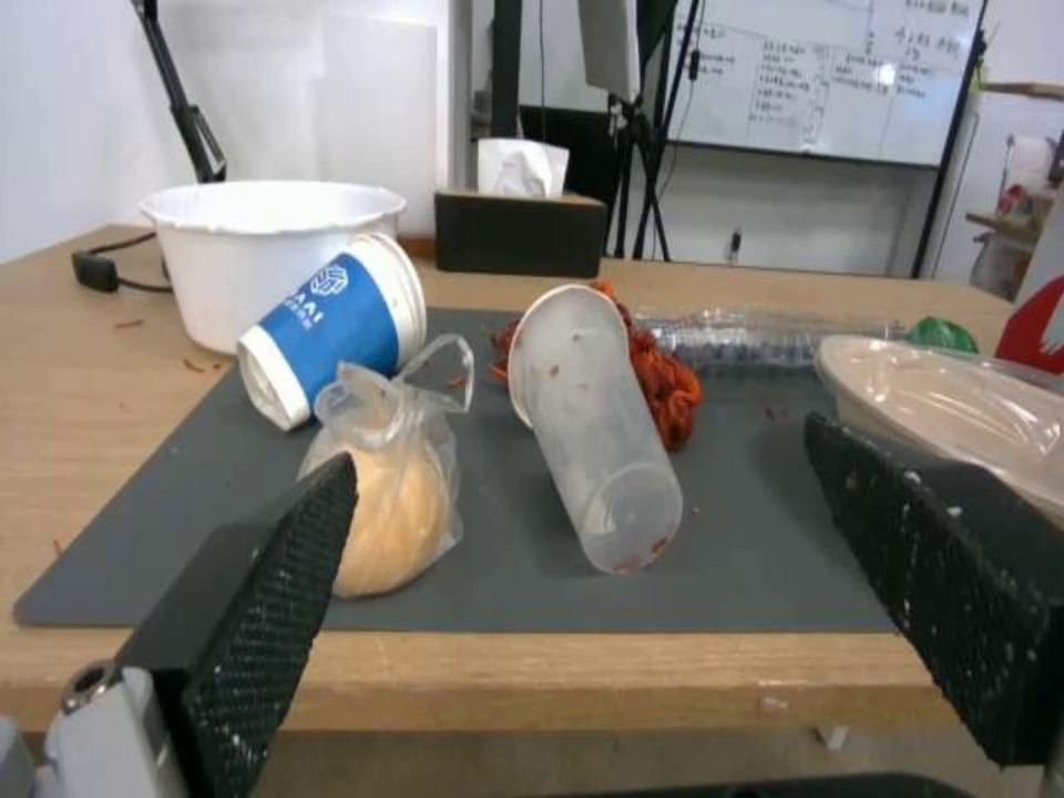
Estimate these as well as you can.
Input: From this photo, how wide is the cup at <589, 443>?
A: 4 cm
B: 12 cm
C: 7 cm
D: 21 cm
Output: C: 7 cm
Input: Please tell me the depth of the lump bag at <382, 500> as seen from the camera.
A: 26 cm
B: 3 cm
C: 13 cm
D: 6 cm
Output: A: 26 cm
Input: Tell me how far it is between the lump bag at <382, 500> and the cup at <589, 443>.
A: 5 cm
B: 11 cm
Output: B: 11 cm
